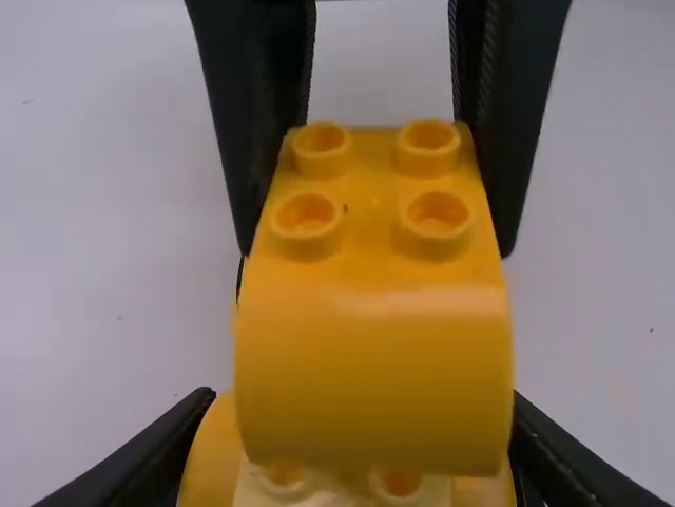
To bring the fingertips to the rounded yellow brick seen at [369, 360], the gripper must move 0.2cm right, 4.1cm up and 3.2cm back.
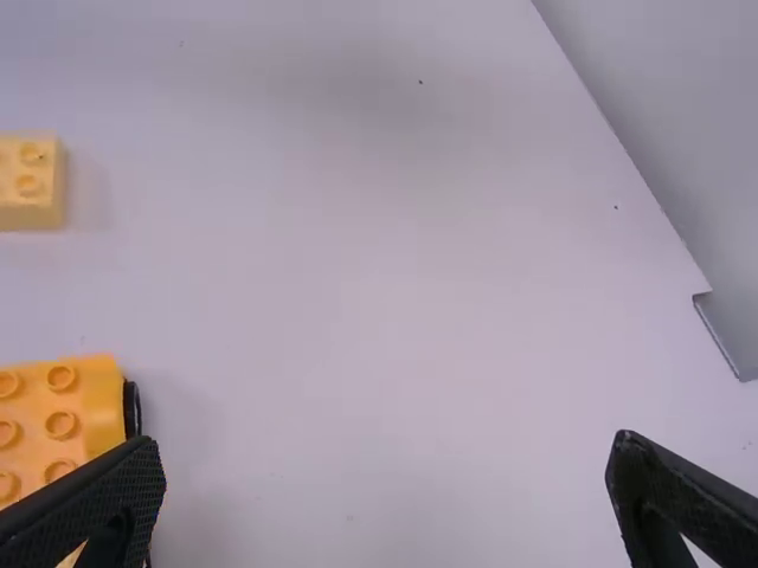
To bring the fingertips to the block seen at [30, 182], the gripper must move 14.5cm left, 3.0cm up and 11.8cm forward.
